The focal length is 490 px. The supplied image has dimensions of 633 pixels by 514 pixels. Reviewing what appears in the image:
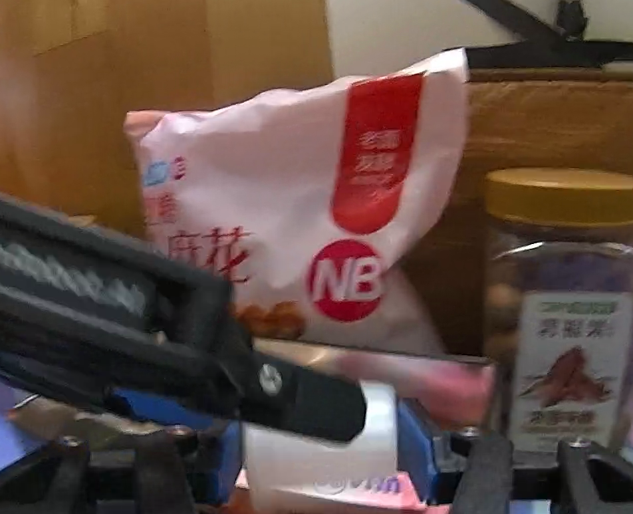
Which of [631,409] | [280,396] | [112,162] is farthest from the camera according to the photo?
[112,162]

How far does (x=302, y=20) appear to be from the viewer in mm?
312

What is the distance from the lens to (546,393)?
0.22 metres

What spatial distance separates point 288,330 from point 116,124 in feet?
0.74

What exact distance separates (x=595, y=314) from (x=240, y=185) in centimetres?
20.2

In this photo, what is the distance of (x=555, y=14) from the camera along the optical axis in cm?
26.8

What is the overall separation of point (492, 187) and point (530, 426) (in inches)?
4.91

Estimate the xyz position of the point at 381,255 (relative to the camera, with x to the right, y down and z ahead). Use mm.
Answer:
(33, -1, 247)

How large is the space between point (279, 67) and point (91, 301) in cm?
29.3

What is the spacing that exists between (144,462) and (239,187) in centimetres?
21.7

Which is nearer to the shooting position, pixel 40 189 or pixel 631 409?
pixel 631 409

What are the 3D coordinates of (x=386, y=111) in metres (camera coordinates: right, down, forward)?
(0.038, -0.080, 0.260)

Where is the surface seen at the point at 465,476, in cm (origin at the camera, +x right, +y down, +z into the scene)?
(2.5, 3.7, 7.6)

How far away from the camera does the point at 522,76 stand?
0.28 metres

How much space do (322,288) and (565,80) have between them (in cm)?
20.1

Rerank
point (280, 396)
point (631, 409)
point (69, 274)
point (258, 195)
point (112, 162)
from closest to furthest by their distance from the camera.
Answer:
1. point (69, 274)
2. point (280, 396)
3. point (631, 409)
4. point (258, 195)
5. point (112, 162)

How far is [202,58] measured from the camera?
1.086ft

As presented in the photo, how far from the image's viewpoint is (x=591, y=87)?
262 mm

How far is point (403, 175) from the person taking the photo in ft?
0.85

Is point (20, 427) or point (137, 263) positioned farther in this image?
point (20, 427)

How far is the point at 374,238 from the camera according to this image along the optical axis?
25.1 cm

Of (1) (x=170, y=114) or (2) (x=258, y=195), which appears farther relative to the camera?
(1) (x=170, y=114)

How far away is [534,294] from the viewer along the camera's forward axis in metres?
0.21
